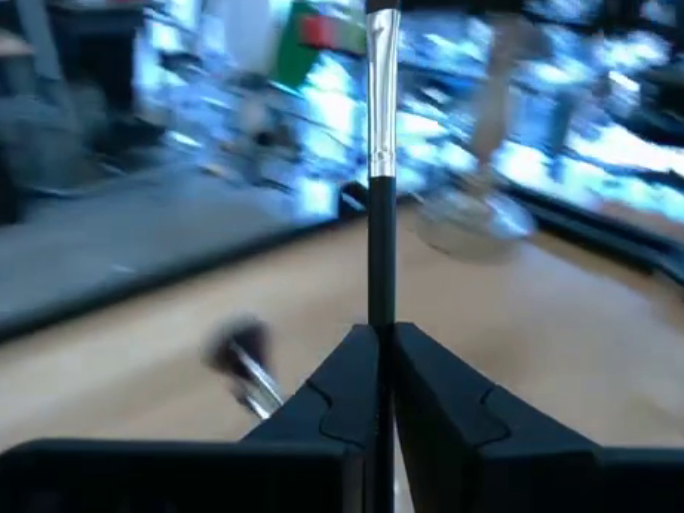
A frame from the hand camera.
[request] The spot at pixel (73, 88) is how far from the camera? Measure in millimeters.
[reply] The camera is 3043 mm from the spot at pixel (73, 88).
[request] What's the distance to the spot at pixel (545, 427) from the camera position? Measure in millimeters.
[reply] About 62 mm.
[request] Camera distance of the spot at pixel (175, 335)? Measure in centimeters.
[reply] 43.4 cm from the camera.
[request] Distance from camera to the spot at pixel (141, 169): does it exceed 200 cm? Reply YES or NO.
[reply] YES
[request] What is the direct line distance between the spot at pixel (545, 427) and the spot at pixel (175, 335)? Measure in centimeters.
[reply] They're about 41.5 cm apart.
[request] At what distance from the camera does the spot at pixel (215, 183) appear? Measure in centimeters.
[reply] It's roughly 303.4 cm from the lens.
